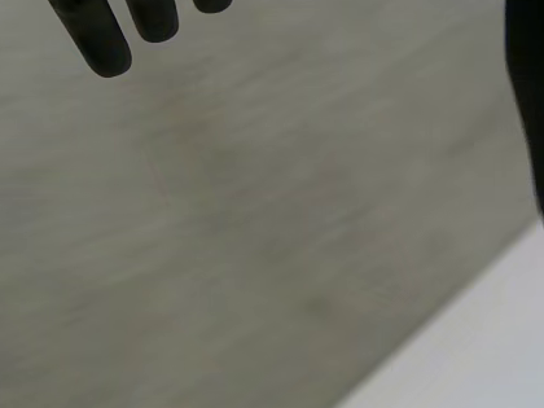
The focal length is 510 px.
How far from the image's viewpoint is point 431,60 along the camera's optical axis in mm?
691

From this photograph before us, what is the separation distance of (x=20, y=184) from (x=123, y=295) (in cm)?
15.6

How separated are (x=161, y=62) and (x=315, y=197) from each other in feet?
0.787

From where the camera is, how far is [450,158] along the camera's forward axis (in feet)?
2.226

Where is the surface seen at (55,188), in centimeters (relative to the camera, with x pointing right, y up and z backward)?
(-22.6, 1.7, -54.7)

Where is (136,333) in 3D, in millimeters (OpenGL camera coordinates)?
(-142, -136, -551)

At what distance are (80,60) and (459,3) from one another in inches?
20.59

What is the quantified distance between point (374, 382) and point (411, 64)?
418 millimetres

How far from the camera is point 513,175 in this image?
0.703m

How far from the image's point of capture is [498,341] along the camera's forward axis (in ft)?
1.652

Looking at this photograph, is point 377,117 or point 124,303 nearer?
point 124,303

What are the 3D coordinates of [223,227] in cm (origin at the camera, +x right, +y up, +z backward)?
(-5.4, -2.6, -58.8)

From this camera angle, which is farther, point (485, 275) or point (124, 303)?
point (485, 275)

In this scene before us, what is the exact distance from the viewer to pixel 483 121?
701 mm

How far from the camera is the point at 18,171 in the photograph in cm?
54.0

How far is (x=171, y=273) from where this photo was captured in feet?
1.860

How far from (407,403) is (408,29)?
0.483 meters

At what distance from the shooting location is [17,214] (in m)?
0.535

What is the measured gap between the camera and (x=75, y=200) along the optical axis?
551mm

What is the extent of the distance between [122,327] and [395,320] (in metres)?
0.321
